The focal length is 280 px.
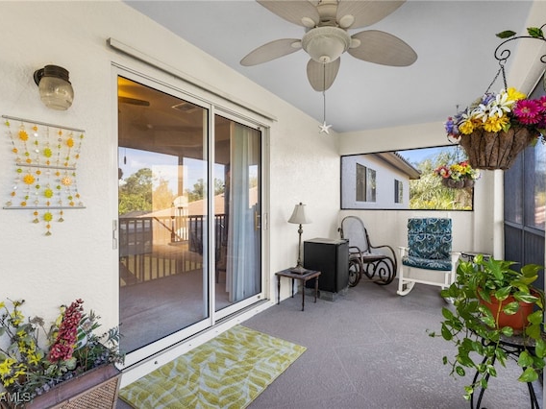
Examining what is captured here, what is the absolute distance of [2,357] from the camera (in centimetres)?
129

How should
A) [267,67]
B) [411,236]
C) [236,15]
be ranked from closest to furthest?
[236,15] → [267,67] → [411,236]

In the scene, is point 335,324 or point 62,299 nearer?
point 62,299

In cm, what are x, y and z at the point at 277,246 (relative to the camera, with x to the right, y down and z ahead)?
(5, 54, 359)

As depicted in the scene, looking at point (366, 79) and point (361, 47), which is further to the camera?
point (366, 79)

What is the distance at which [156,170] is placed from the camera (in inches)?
87.3

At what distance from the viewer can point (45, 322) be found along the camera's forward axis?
155 centimetres

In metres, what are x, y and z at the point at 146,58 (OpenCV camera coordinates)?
(-0.92, -1.07, 2.01)

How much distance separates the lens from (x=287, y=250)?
12.5 ft

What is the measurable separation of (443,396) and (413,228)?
271cm

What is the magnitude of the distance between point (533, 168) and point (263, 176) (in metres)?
2.50

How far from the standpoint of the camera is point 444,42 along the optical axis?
2.28m

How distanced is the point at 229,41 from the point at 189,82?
473 mm

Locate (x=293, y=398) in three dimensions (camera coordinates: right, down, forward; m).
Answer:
(0.13, 1.28, 1.82)

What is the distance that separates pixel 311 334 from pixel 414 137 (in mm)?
3606

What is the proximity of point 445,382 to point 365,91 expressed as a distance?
2.92m

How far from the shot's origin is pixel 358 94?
11.1ft

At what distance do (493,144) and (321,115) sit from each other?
3.16 metres

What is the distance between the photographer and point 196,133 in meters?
2.55

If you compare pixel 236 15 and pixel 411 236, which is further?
pixel 411 236

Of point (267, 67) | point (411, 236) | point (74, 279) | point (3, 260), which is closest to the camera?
point (3, 260)

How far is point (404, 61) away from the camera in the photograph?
169 cm

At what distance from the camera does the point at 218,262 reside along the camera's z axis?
284cm
